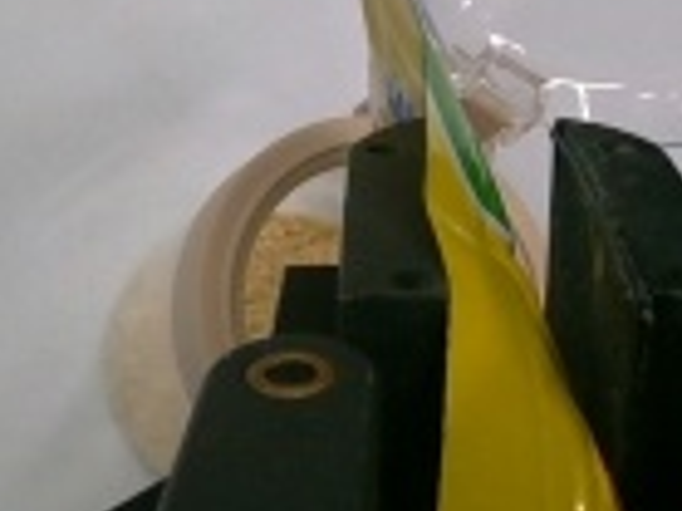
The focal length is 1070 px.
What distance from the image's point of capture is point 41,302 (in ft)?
0.909

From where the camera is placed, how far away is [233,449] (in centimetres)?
6.8

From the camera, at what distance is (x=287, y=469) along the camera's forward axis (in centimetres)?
6.7

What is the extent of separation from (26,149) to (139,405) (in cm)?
7.3

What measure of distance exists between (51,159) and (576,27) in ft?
0.483

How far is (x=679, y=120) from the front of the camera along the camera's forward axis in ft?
0.678

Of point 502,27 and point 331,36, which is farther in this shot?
point 331,36

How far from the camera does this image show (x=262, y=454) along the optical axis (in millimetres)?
68

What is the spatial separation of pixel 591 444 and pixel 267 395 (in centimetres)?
2.7

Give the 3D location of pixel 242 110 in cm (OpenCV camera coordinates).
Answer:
(-2.8, -4.2, 30.8)

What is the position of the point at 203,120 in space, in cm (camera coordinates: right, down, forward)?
(-3.9, -3.9, 30.3)

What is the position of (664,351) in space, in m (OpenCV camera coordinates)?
(0.024, 0.007, 0.078)

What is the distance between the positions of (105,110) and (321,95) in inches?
2.52

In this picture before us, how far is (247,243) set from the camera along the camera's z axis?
204 mm

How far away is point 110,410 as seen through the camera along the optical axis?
0.279 m

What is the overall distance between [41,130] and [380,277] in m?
0.218

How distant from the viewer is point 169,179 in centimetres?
29.6

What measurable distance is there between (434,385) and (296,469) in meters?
0.021

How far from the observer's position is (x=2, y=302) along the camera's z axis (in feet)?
0.898
